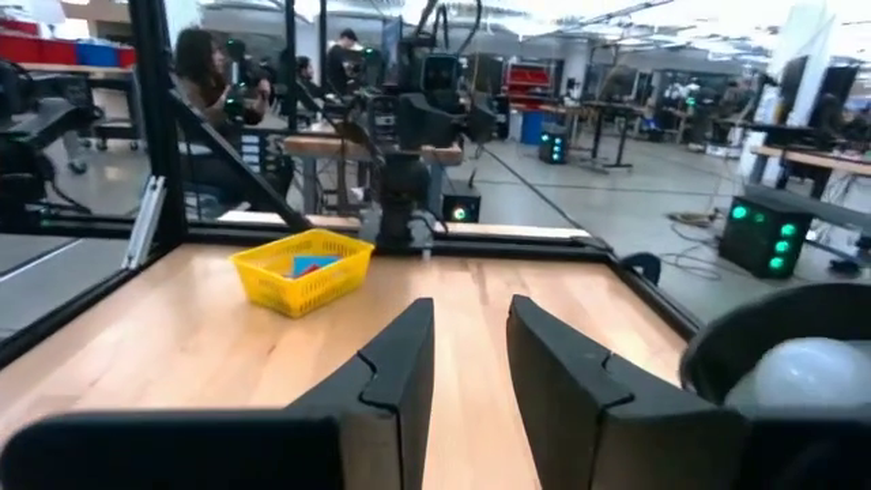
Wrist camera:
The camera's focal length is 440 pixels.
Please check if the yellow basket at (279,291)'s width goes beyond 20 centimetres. No.
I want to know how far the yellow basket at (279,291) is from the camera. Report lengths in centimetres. 50.5 centimetres.
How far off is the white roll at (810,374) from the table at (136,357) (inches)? 20.9 inches.
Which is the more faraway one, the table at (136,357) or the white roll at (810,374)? The table.
